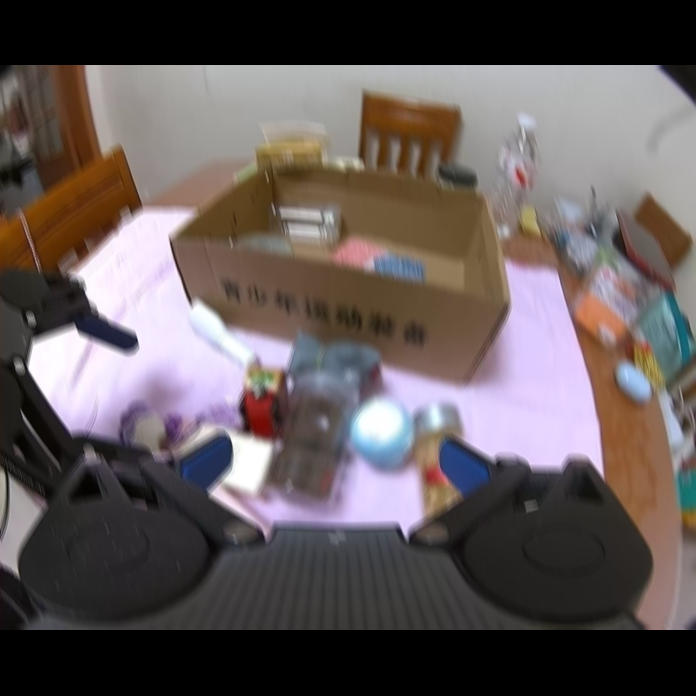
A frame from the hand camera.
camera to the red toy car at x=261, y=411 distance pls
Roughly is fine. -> Roughly 22 cm
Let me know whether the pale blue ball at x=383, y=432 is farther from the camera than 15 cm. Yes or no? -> Yes
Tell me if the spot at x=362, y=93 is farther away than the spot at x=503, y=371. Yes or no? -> Yes
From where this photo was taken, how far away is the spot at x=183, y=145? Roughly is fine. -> Roughly 129 cm
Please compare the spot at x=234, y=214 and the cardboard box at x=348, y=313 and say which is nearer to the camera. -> The cardboard box at x=348, y=313
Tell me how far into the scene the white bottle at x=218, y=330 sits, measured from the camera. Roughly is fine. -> Roughly 29 cm
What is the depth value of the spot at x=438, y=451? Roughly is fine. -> Roughly 21 cm
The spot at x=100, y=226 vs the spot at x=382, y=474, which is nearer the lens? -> The spot at x=382, y=474
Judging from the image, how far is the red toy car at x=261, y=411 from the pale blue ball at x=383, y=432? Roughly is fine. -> Roughly 9 cm
